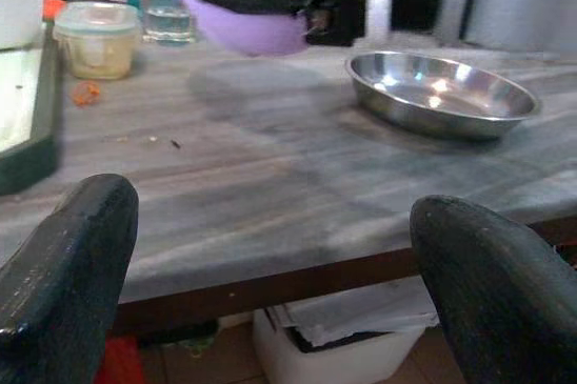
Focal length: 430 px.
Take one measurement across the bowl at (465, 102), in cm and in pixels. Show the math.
True size ≈ 13.2 cm
Edge pixels: (353, 82), (535, 115)
Size in the image = √((535 − 353)² + (115 − 82)²) = 185 px
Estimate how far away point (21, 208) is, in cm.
19.9
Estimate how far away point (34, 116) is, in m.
0.233
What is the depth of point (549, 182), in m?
0.262
